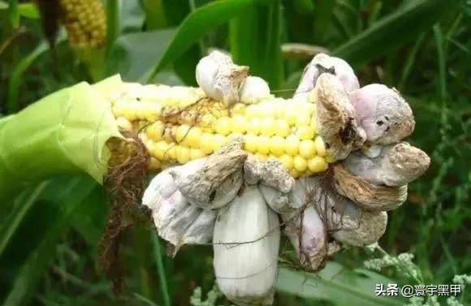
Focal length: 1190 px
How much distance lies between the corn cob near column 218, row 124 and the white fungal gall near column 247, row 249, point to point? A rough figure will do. about 3 inches
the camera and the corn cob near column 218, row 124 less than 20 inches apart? no
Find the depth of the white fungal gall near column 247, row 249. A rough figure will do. about 27 inches
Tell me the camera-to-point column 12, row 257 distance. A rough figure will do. about 38 inches
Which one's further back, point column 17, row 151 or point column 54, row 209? point column 54, row 209
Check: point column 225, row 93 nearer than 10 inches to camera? no
